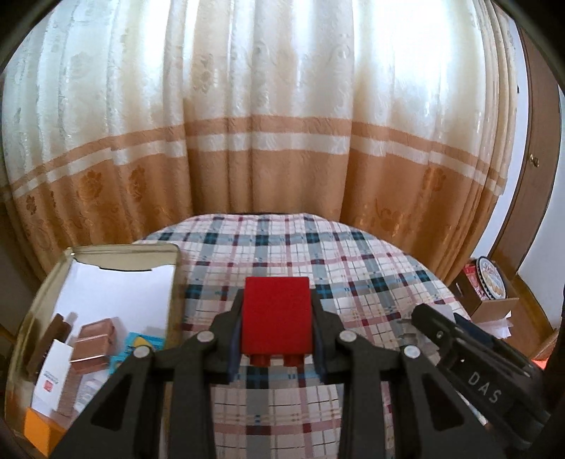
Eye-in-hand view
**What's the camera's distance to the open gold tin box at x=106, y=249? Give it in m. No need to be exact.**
0.23 m.

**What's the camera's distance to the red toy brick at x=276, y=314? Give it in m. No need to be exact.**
0.09 m.

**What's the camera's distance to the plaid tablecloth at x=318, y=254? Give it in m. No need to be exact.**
0.32 m.

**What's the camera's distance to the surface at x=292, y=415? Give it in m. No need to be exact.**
0.14 m.

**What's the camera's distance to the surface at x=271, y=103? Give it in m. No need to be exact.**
0.32 m.

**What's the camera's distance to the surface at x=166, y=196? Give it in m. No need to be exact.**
0.48 m.

